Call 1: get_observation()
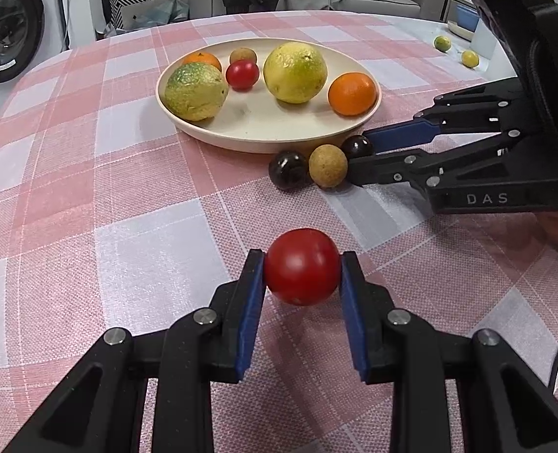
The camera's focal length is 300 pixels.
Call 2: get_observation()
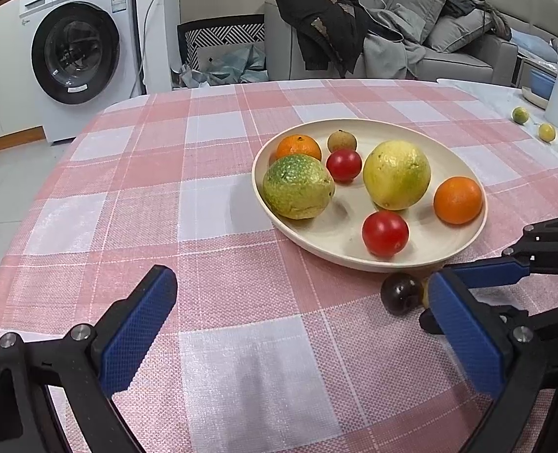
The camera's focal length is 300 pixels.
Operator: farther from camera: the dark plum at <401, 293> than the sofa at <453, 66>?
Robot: No.
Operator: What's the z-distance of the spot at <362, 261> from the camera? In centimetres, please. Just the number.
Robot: 16.7
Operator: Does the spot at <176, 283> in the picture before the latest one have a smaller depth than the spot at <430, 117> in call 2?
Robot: Yes.
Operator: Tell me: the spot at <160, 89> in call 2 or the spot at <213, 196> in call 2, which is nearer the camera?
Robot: spot at <213, 196> in call 2
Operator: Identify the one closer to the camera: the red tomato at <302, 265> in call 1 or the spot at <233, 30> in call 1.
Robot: red tomato at <302, 265> in call 1
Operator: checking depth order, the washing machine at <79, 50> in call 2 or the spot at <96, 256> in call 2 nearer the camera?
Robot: spot at <96, 256> in call 2
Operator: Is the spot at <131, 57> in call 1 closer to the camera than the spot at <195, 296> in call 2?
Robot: No.
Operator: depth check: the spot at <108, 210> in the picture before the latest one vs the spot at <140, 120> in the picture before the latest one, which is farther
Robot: spot at <140, 120> in the picture before the latest one
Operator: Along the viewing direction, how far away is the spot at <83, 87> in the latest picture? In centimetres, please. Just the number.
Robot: 102.7
